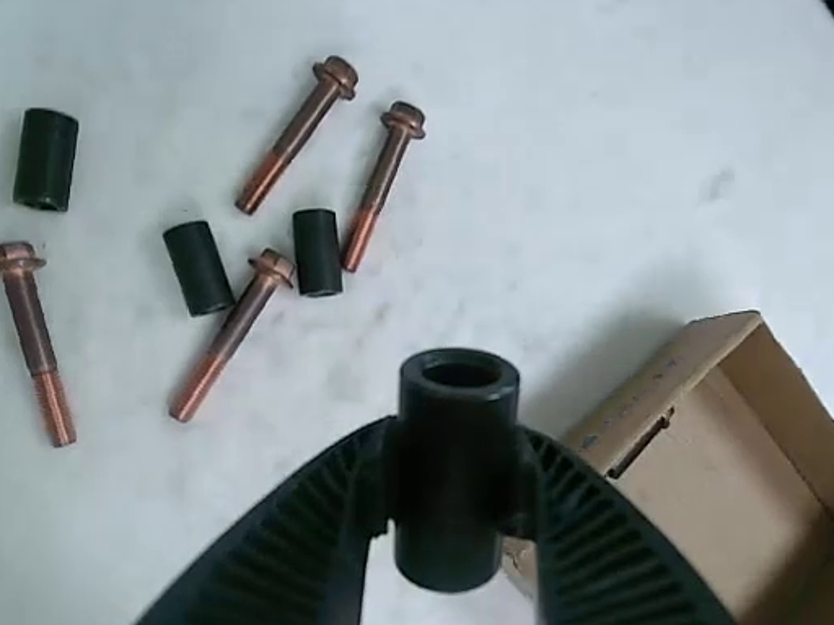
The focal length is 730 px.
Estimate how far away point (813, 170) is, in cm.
38.7
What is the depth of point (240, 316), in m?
0.290
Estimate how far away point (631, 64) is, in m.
0.357
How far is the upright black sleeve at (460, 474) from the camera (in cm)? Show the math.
Actual size ≈ 4.3 cm
Opposite edges: (460, 349), (460, 591)
Size in pixels = 591 - 349 = 242 px
Distance from the camera = focal length × actual size / size in pixels = 730 × 4.3 / 242 = 13.0 cm
